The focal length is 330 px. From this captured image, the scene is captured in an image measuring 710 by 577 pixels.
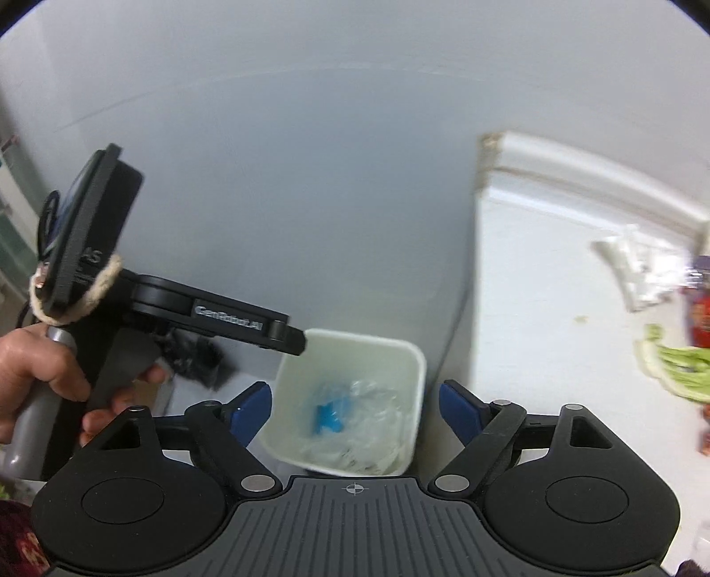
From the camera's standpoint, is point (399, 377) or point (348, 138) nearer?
point (348, 138)

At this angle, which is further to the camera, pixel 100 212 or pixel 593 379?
pixel 593 379

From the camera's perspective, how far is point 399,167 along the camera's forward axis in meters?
0.301

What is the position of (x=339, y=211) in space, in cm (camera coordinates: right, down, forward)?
(-2.3, -11.2, 36.6)

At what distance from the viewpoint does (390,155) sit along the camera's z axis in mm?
292

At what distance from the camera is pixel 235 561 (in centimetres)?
3.7

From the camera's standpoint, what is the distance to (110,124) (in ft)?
0.983

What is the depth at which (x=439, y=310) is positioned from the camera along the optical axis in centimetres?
46.4

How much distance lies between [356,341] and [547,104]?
406 mm

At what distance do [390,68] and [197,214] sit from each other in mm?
332

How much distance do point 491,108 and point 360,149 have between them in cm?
13.1

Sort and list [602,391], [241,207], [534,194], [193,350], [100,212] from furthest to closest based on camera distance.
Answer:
[193,350], [241,207], [534,194], [602,391], [100,212]

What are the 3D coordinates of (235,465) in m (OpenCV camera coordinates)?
(-0.027, 0.034, 0.063)

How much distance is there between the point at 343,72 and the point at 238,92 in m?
0.110

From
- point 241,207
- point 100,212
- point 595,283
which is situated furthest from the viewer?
point 241,207

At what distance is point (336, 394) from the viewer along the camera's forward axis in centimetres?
58.8

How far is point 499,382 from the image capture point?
0.176 meters

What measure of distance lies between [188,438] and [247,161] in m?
0.332

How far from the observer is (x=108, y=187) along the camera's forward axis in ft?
0.398

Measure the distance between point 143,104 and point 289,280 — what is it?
334mm

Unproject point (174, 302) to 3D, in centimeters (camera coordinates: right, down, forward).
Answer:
(-9.2, -0.4, 14.6)

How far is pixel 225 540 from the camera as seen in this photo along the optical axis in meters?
0.041

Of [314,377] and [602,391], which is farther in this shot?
[314,377]
